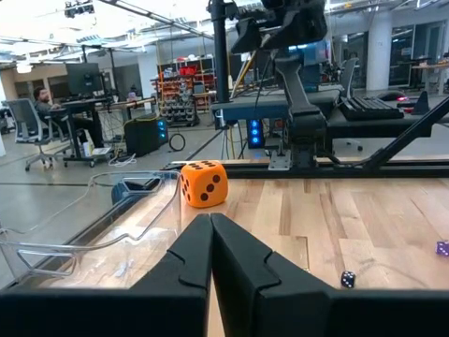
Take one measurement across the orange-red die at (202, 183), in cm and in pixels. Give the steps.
Physical size ≈ 9.4 cm
Opposite edges: (182, 185), (228, 182)
Apparent size = √((228 - 182)² + (185 - 182)²) = 46 px
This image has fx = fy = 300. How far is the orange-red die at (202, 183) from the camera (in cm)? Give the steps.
Depth = focal length × physical size / apparent size = 300 × 9.4 / 46 = 61.3 cm
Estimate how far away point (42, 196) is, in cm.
355.1
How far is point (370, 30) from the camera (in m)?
4.418
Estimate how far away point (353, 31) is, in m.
4.454
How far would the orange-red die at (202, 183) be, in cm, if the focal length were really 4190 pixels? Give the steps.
Depth = focal length × physical size / apparent size = 4190 × 9.4 / 46 = 856.2 cm
